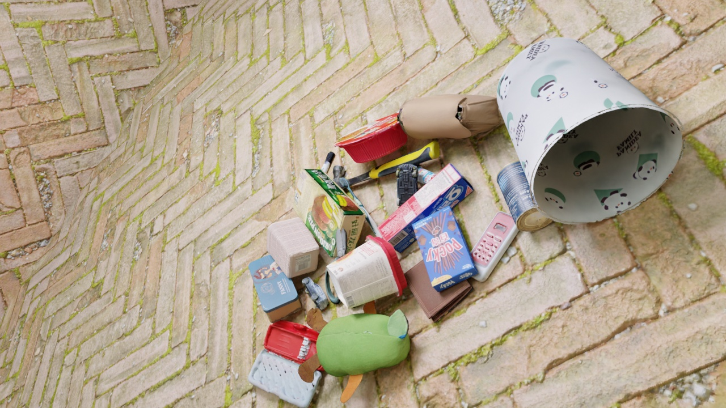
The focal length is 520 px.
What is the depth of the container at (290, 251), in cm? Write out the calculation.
Edge pixels: (293, 218), (293, 277)
Real size ≈ 14.0 cm
Apparent size = 277 - 218 = 59 px
Depth = focal length * real size / apparent size = 520 * 14.0 / 59 = 123.4 cm
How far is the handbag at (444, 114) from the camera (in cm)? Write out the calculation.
Edge pixels: (398, 118), (501, 116)
Real size ≈ 21.7 cm
Apparent size = sqrt((501 - 398)^2 + (118 - 116)^2) = 103 px
Depth = focal length * real size / apparent size = 520 * 21.7 / 103 = 109.6 cm
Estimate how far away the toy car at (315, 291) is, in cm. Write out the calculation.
Edge pixels: (304, 277), (325, 308)
Real size ≈ 8.4 cm
Apparent size = sqrt((325 - 304)^2 + (308 - 277)^2) = 37 px
Depth = focal length * real size / apparent size = 520 * 8.4 / 37 = 118.1 cm
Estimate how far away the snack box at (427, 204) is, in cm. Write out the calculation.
Edge pixels: (387, 241), (462, 175)
Real size ≈ 20.6 cm
Apparent size = sqrt((462 - 387)^2 + (241 - 175)^2) = 100 px
Depth = focal length * real size / apparent size = 520 * 20.6 / 100 = 107.1 cm
